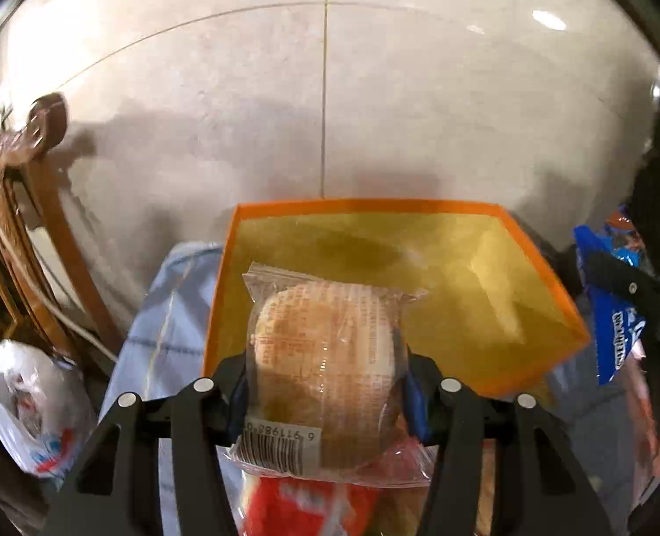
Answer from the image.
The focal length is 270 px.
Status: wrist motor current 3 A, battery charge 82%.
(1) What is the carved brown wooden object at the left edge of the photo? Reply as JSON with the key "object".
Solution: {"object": "chair"}
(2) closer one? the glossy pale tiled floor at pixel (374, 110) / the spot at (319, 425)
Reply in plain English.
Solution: Measured from the camera, the closer of the glossy pale tiled floor at pixel (374, 110) and the spot at (319, 425) is the spot at (319, 425).
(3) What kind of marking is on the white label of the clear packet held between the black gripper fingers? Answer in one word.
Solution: Barcode
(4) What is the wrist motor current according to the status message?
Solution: 3 A
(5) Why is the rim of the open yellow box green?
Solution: The rim of the yellow box is orange, not green.
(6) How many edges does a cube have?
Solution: A cube has twelve edges.
